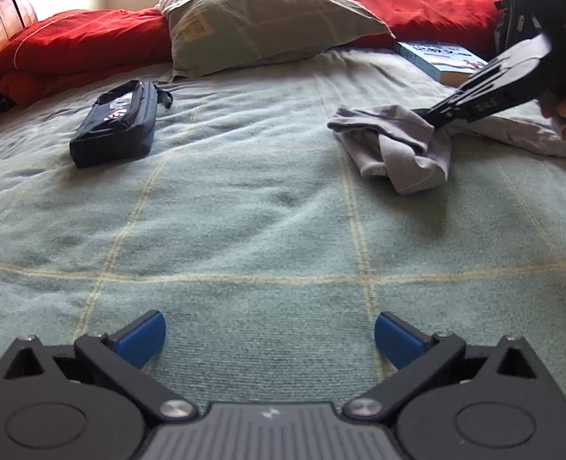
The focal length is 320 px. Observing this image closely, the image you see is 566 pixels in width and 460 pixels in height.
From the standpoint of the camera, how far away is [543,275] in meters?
0.164

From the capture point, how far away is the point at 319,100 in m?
0.383

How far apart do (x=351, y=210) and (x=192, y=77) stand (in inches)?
16.90

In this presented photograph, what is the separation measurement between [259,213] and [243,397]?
0.124 metres

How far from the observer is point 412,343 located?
102mm

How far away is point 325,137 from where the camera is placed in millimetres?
300

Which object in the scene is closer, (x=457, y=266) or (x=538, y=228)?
(x=457, y=266)

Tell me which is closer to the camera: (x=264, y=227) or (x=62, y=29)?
(x=264, y=227)

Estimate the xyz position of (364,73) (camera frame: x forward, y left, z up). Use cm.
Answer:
(48.1, -13.8, 26.1)

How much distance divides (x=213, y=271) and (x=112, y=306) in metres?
0.062

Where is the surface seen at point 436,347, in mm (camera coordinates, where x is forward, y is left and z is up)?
(83, -46, -34)

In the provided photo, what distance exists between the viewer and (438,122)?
25.6 cm

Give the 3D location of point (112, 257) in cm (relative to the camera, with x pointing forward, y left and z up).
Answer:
(18.8, 11.0, -1.7)

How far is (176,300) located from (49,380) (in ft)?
0.352

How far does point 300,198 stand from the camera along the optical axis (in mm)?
230

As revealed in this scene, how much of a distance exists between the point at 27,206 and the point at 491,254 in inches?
15.19

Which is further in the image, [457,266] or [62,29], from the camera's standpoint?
[62,29]

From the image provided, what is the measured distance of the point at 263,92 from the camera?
1.341 feet

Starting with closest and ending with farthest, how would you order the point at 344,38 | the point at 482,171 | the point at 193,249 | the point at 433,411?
the point at 433,411, the point at 193,249, the point at 482,171, the point at 344,38

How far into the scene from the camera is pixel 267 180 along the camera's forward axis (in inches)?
9.72

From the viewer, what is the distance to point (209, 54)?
0.501m

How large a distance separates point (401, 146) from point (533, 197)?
142 millimetres

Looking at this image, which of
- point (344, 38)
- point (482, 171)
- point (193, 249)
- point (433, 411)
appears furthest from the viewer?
point (344, 38)
